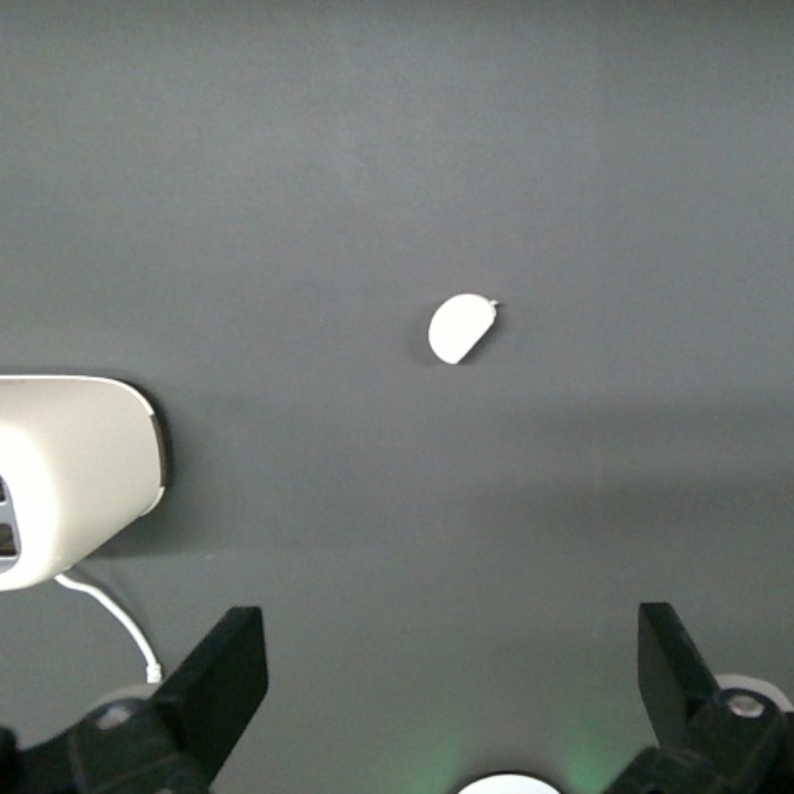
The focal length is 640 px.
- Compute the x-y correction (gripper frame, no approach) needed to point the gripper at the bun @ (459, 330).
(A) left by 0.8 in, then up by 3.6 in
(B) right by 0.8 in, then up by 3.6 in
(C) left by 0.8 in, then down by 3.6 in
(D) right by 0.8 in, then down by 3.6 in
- A
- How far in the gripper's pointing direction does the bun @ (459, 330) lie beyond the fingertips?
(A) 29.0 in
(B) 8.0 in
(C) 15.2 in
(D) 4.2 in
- C
